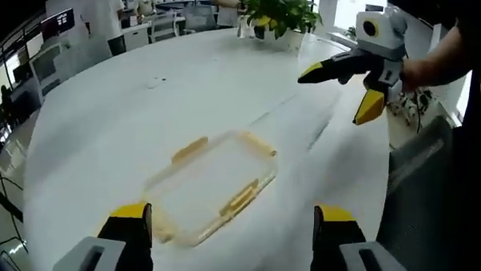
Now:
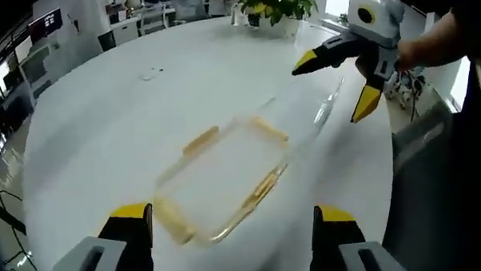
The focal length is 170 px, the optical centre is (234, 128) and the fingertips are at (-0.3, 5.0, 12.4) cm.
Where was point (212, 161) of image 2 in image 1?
[199, 170]
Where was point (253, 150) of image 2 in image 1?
[239, 162]
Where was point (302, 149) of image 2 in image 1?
[289, 163]
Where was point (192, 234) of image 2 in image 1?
[171, 235]
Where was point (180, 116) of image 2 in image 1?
[176, 125]
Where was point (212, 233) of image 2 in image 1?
[191, 236]
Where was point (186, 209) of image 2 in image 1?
[171, 212]
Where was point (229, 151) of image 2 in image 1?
[216, 162]
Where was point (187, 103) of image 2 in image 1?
[185, 113]
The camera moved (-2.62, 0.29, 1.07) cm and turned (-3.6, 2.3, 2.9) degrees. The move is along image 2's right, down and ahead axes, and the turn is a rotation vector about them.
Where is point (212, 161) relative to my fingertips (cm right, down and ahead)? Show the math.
Same point in image 1: (199, 170)
Lens distortion: small
With the camera's turn undone = (199, 170) rotated by (3.6, -2.3, -2.9) degrees = (194, 161)
Shift in x = 194 - 212 = -18 px
Pixels from centre = 194 - 234 = -40 px
Depth = (focal length × move right - pixels from centre × move ahead) / shift = (170 × (-2.62) - (-40) × 1.07) / (-18) = (-445.4 - (-42.8)) / (-18) = -402.6 / (-18) = 22.4 cm
Right of the camera ≈ -2.9 cm
Down from the camera ≈ 4.5 cm
Offset = (right, down, depth) - fingertips = (-2.9, 4.5, 22.4) - (-0.3, 5.0, 12.4) = (-2.6, -0.5, 10.0) cm
If I closed now, would that point be between the fingertips? no
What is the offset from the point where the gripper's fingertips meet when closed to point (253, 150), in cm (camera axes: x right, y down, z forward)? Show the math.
Same point in image 1: (239, 162)
Lens distortion: small
With the camera's turn undone = (239, 162) rotated by (3.6, -2.3, -2.9) degrees = (234, 151)
Shift in x = 234 - 253 = -19 px
Pixels from centre = 234 - 234 = 0 px
Depth = (focal length × move right - pixels from centre × move ahead) / shift = (170 × (-2.62) - 0 × 1.07) / (-19) = (-445.4 - 0) / (-19) = -445.4 / (-19) = 23.4 cm
Right of the camera = (x - centre x) × depth / focal length = (253 - 234) × 23.4 / 170 = 2.6 cm
Down from the camera = (y - centre y) × depth / focal length = (150 - 128) × 23.4 / 170 = 3.0 cm
Offset = (right, down, depth) - fingertips = (2.6, 3.0, 23.4) - (-0.3, 5.0, 12.4) = (2.9, -2.0, 11.0) cm
If I closed now, would that point be between the fingertips? no
